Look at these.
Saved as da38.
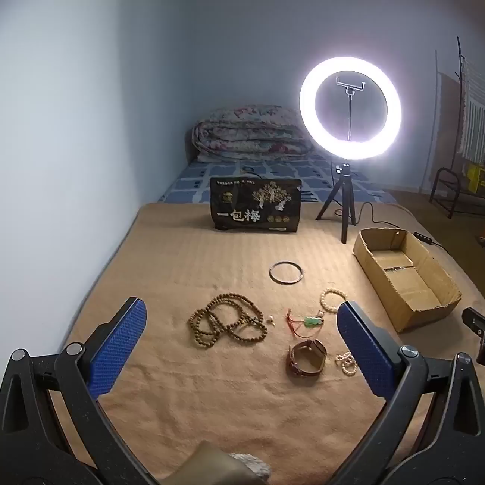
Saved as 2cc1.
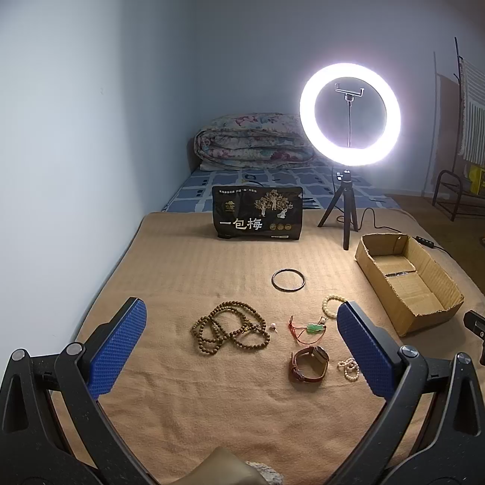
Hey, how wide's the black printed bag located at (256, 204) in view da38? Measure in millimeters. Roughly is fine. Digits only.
135
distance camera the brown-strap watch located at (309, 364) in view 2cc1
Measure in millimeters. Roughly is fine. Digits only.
304
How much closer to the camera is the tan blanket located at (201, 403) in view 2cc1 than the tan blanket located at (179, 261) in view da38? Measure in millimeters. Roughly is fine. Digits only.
255
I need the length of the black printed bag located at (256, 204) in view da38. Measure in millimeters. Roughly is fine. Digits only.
237
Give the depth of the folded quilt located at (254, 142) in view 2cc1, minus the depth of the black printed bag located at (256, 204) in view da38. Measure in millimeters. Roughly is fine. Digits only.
643
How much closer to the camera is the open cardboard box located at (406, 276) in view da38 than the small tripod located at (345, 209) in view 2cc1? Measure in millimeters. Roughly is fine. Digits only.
137
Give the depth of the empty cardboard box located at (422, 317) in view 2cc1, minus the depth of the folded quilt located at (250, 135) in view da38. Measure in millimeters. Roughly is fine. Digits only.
-939
